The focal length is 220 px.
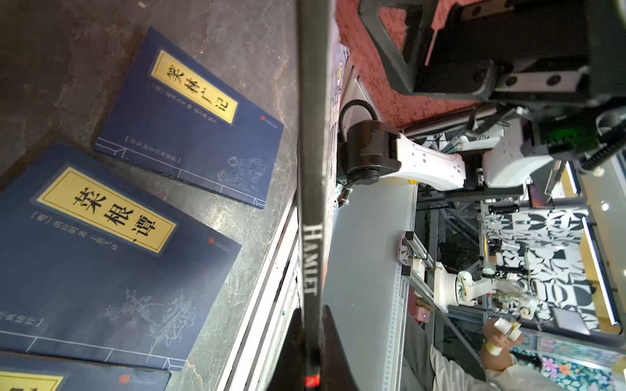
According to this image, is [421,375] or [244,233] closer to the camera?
[244,233]

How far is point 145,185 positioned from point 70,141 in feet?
0.203

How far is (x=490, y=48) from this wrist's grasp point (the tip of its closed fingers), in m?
0.196

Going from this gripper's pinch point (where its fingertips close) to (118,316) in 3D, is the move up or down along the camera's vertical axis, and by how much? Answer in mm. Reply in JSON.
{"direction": "down", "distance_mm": 51}

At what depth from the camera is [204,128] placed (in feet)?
0.858

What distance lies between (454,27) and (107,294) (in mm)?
350

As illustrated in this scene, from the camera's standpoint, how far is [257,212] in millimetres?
321

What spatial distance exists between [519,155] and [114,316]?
46.4 centimetres

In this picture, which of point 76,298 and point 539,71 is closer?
point 539,71

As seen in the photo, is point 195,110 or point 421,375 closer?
point 195,110

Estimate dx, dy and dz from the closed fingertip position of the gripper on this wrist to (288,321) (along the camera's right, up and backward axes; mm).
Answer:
(-34, -132, -246)

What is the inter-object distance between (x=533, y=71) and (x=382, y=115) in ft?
1.900

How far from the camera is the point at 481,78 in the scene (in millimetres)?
146

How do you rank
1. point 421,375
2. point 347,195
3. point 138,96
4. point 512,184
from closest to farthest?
point 138,96, point 512,184, point 347,195, point 421,375

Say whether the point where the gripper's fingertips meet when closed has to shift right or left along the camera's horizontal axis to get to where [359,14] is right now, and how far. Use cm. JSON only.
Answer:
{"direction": "right", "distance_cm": 3.1}

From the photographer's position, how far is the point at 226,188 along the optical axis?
0.277 m

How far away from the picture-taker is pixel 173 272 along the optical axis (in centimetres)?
22.8

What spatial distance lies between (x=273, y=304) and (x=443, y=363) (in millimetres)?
940

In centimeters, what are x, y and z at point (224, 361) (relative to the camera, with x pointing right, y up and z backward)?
(-10.4, -19.1, -26.8)

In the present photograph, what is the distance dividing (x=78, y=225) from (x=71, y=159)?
0.050 m

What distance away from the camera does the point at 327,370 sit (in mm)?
63

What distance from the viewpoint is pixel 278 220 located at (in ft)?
1.142

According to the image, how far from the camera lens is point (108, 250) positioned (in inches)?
7.61

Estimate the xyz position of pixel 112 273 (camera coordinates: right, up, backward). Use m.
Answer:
(-0.175, -0.066, -0.195)

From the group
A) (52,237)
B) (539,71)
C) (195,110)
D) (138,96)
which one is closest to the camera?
(539,71)

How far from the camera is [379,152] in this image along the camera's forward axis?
1.074 ft

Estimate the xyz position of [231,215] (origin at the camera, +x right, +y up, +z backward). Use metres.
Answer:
(-0.104, -0.026, -0.290)
